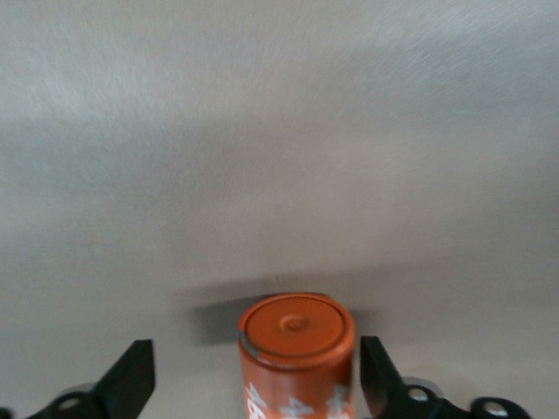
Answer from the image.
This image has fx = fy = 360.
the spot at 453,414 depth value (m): 0.102
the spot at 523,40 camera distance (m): 0.123
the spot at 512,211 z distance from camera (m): 0.142
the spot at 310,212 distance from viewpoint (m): 0.145
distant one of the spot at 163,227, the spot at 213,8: spot at 163,227
